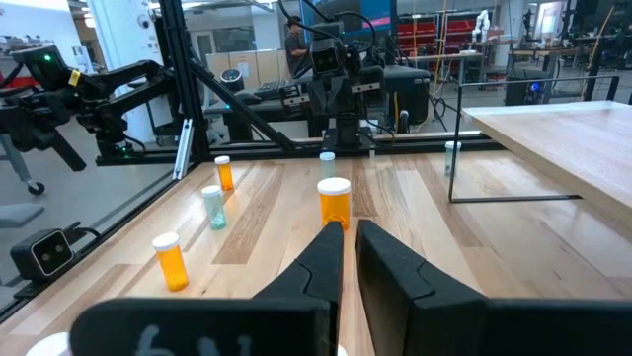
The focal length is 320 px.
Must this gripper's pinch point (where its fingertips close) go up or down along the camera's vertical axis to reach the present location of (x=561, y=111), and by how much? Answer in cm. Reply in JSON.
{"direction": "up", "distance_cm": 10.3}

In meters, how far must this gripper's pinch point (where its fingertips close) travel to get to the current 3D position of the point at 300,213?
0.407

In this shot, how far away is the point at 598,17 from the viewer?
3.671 metres

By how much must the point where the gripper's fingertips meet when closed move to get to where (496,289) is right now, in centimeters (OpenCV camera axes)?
(16.9, 9.4, 21.7)

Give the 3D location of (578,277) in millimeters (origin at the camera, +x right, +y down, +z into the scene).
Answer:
(271, 103, 334)

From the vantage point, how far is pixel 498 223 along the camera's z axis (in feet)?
1.442

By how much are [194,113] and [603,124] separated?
73.2 centimetres

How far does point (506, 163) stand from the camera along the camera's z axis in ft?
2.121

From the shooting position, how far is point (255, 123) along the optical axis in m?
0.760

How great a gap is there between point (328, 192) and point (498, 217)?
24.9cm

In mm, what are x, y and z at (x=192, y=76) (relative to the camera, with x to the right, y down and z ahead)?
(-294, -233, 722)

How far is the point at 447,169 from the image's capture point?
2.083ft

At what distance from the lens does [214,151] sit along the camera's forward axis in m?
0.819

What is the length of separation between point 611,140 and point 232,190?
550mm

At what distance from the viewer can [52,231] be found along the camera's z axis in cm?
39.4

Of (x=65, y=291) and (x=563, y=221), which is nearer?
(x=65, y=291)

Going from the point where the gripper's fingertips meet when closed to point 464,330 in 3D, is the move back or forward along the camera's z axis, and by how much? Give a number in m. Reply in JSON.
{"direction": "back", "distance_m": 0.065}

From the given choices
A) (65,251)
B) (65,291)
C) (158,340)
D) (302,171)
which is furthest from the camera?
(302,171)

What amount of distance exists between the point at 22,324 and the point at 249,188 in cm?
36.7

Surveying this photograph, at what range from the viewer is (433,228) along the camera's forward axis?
441 mm

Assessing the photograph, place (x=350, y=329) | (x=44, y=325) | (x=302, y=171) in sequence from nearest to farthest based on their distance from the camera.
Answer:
(x=350, y=329)
(x=44, y=325)
(x=302, y=171)

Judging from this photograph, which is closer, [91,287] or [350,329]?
[350,329]

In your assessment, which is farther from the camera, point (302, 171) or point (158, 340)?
point (302, 171)

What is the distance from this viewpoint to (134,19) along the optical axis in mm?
3924

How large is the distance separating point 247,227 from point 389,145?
0.416 m

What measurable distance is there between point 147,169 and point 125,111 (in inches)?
6.61

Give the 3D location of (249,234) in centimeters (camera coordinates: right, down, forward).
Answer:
(-10.4, 8.0, 46.1)
